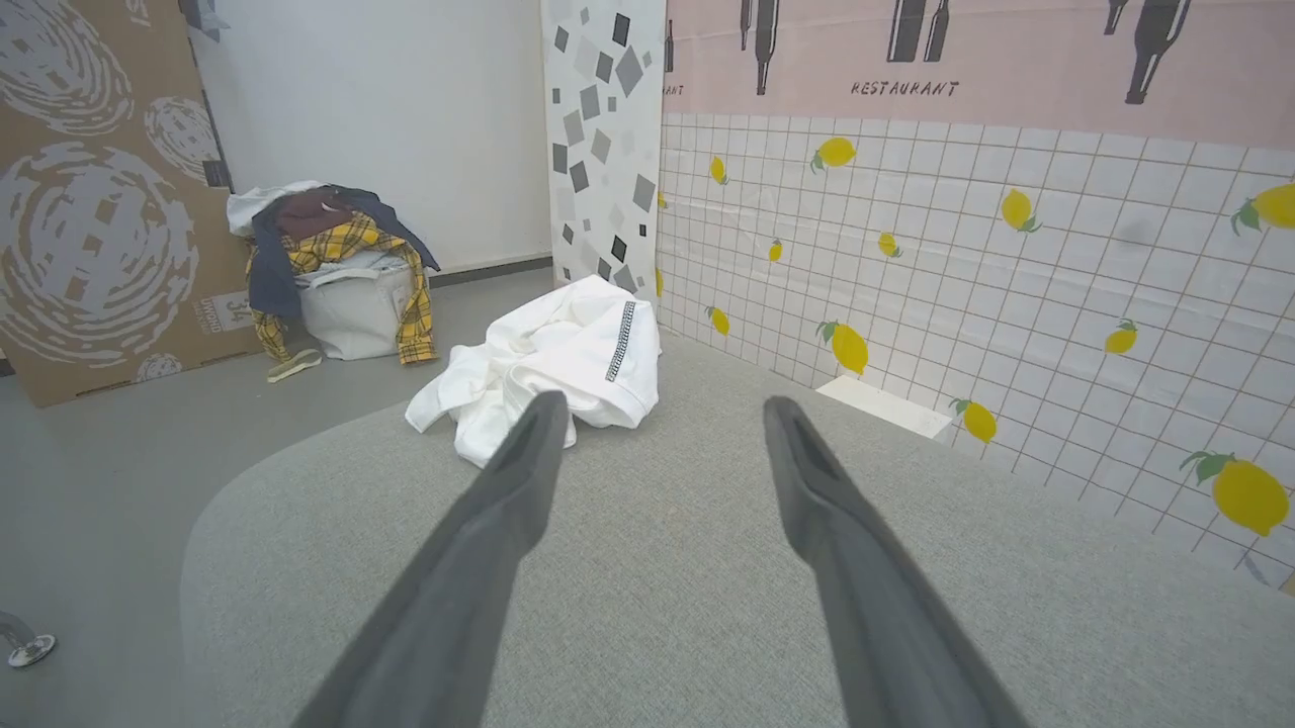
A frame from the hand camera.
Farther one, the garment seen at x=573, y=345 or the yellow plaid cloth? The yellow plaid cloth.
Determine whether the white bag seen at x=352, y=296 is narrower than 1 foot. Yes.
